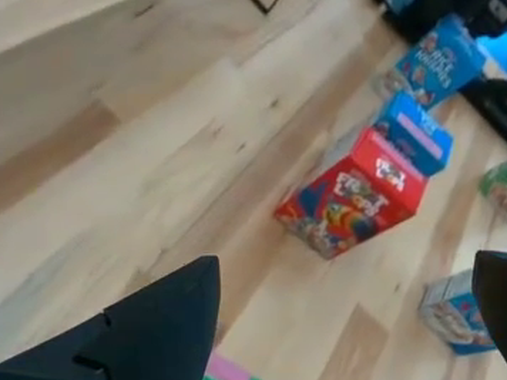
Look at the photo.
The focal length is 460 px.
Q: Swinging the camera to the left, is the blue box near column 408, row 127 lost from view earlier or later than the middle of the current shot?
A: earlier
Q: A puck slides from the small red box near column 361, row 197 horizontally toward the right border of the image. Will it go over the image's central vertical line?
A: no
